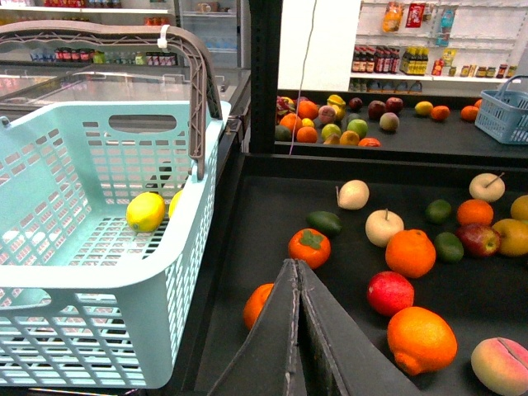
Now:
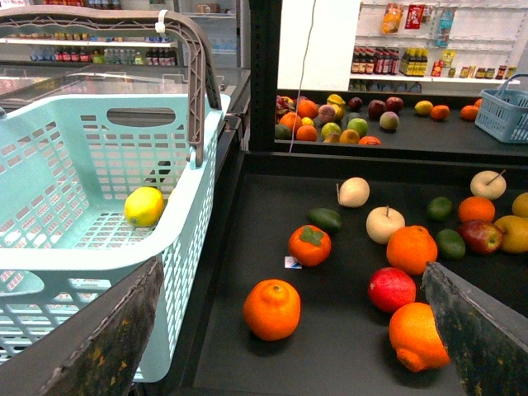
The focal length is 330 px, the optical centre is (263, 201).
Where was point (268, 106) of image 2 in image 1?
[268, 109]
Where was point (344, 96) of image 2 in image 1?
[344, 97]
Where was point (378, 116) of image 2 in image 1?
[378, 117]
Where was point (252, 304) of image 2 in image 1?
[252, 308]
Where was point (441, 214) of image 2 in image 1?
[440, 217]
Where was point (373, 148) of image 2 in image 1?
[373, 149]
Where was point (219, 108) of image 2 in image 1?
[219, 118]
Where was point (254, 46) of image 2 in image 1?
[254, 49]
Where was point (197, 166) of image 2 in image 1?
[199, 179]
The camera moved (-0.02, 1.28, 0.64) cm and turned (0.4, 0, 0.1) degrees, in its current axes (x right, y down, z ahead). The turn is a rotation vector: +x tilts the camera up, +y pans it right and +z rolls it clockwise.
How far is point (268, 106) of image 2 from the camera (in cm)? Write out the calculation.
In image 1: (268, 109)
Lens distortion: small
Corrected for the turn = (268, 109) rotated by (-0.4, 0, -0.1) degrees = (268, 111)
Disparity in y = 111 - 106 = 5 px, too small to triangulate
Depth by eye: about 95.6 cm
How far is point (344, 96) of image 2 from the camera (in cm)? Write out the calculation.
In image 1: (344, 97)
Lens distortion: small
Corrected for the turn = (344, 97) rotated by (-0.4, 0, -0.1) degrees = (344, 99)
Disparity in y = 99 - 96 = 3 px, too small to triangulate
Depth by eye: about 168.1 cm
